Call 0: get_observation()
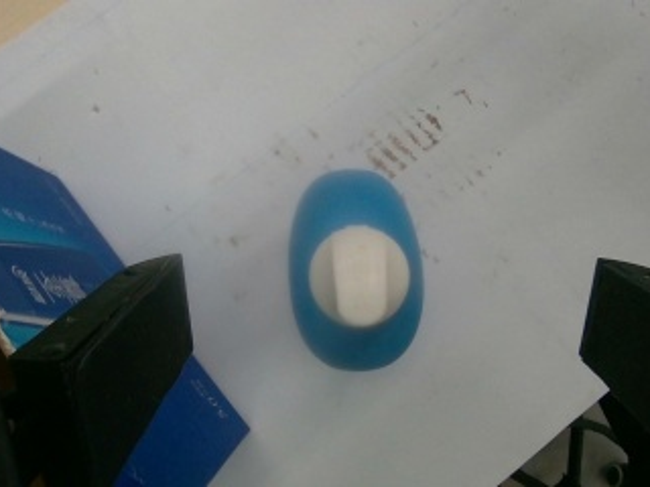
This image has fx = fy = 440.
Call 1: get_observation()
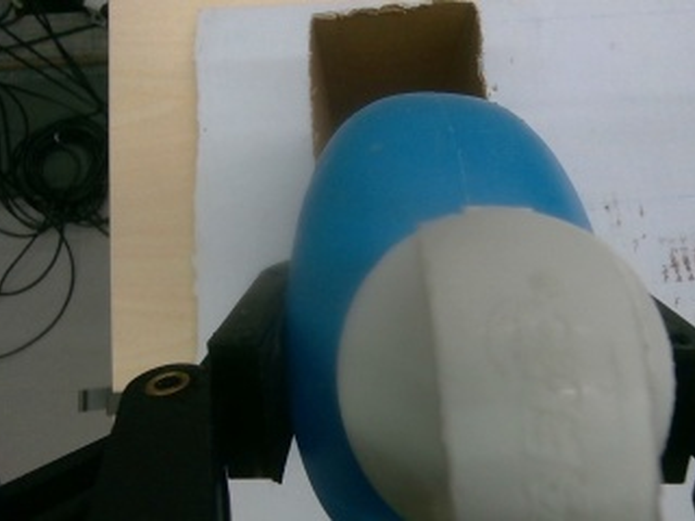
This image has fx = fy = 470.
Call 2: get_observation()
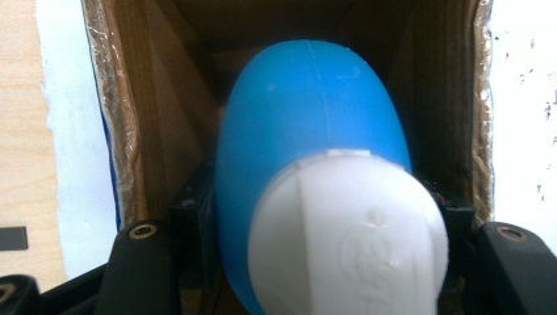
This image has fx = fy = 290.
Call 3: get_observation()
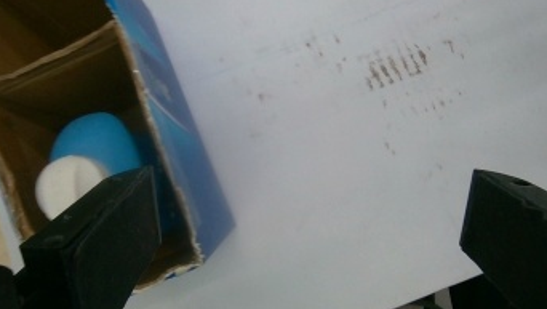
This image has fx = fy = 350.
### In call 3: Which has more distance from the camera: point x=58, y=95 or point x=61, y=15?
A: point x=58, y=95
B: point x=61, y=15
B

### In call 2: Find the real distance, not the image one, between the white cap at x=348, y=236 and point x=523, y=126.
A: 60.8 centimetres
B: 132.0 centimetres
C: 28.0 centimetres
C

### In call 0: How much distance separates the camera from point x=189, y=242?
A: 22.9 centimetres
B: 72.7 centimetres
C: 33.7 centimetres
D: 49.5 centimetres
C

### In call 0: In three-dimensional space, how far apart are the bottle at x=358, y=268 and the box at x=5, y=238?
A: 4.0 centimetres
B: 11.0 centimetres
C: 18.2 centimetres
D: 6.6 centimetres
C

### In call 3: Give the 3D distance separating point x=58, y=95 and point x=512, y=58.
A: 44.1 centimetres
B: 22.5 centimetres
A

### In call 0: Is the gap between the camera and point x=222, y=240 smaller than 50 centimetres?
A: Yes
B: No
A

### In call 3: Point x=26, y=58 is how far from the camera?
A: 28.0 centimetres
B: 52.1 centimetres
A

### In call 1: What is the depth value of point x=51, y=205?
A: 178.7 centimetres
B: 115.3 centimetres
B

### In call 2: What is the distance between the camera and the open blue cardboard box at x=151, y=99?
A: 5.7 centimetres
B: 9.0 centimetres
B

